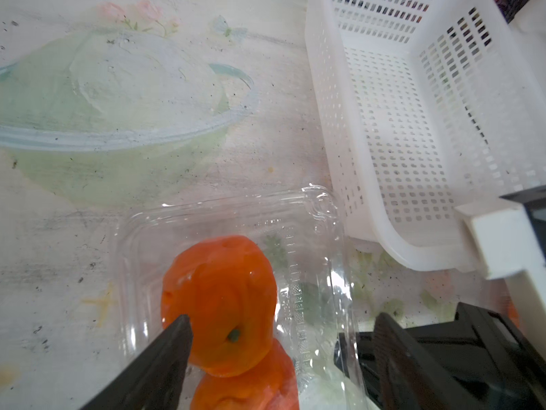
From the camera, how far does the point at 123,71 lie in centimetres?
24.4

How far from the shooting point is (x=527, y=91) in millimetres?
259

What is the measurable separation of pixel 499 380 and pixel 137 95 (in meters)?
0.333

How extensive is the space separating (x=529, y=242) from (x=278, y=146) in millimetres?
211

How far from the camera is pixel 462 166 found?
0.301m

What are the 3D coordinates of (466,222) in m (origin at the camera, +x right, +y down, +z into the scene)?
(0.096, 0.008, 0.108)

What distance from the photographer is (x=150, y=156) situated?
0.739 feet

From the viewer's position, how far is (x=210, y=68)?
270 mm

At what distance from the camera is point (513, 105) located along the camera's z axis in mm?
267

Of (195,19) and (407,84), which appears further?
(407,84)

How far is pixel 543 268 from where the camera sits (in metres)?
0.095

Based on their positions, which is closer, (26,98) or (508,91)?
(26,98)

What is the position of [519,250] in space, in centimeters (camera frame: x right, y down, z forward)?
(11.1, 1.9, 9.7)

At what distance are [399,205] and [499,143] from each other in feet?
0.504

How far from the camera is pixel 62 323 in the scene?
6.96 inches

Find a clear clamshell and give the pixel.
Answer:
[319,209]

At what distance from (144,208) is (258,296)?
140 mm

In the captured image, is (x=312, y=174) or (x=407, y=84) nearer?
(x=312, y=174)
